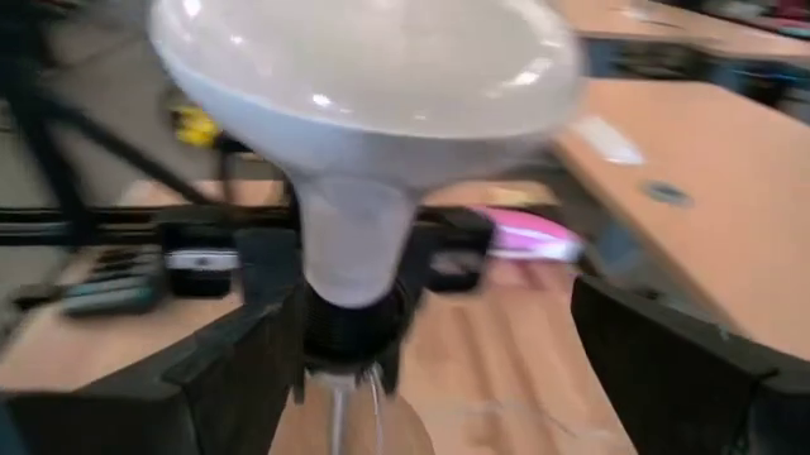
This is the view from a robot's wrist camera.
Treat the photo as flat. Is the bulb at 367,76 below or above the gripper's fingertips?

above

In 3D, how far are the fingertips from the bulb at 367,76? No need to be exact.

2 inches

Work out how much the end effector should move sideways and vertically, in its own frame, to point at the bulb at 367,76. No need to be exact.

left 1 inch, then up 2 inches

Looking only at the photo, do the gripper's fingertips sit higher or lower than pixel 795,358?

higher

